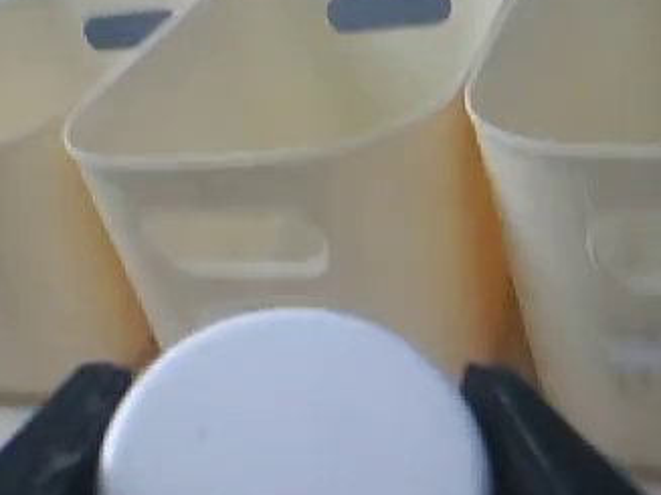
Q1. Distance from camera to the spot at 205,473: does it exceed 4 cm?
Options: No | Yes
A1. Yes

Q2. What's the spatial distance between the spot at 304,407 and the spot at 633,176?
Options: 58 cm | 89 cm | 37 cm | 24 cm
A2. 24 cm

Q3. Need depth of the spot at 344,17 from the camera.
Options: 62 cm | 32 cm
A3. 62 cm

Q4. Could you check if the spot at 633,176 is closer to the camera than 16 cm?
Options: No | Yes
A4. No

Q5. Please determine how far apart the spot at 199,421 and the spot at 344,17 are.
Options: 78 cm | 39 cm | 55 cm
A5. 55 cm

Q6. Need the farther of the spot at 55,130 and the spot at 304,407 from the camera.
Options: the spot at 55,130 | the spot at 304,407
A6. the spot at 55,130

Q7. Which of the spot at 199,421 and the spot at 657,152 is the camera farther from?
Options: the spot at 657,152 | the spot at 199,421
A7. the spot at 657,152

